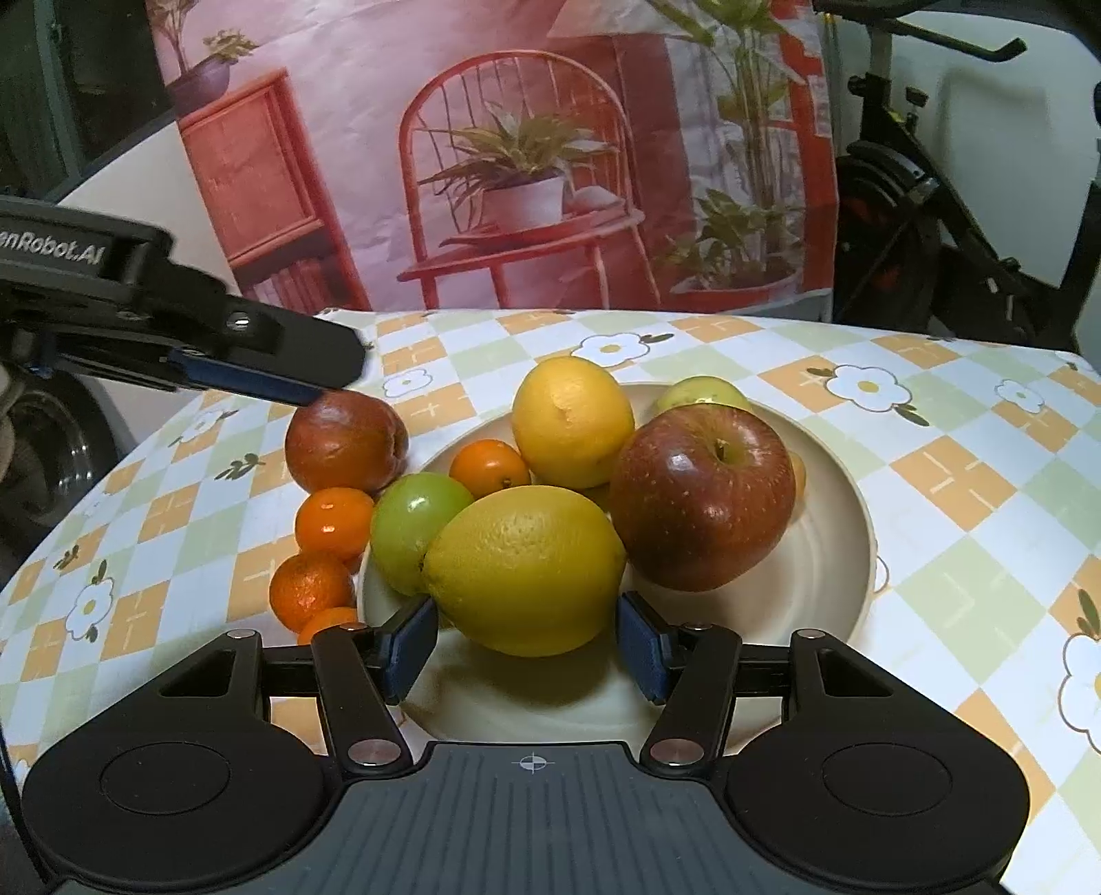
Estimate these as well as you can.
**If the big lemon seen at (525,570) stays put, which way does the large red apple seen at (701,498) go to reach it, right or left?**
left

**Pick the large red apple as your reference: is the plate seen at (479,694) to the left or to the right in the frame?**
left

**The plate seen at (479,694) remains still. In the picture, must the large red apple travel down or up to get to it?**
down

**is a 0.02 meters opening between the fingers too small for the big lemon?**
Yep

